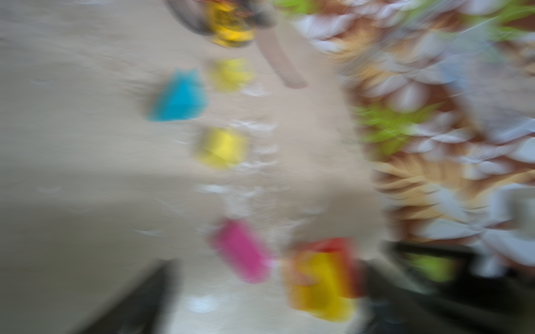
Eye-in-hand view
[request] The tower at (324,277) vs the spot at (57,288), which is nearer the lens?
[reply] the spot at (57,288)
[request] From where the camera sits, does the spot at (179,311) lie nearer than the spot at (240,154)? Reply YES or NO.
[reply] YES
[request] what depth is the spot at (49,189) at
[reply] 0.125 m
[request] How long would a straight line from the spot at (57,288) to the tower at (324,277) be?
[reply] 0.215 m
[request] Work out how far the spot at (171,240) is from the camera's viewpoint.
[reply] 0.164 m
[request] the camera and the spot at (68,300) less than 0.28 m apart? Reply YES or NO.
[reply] YES
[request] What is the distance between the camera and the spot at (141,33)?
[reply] 0.205 m
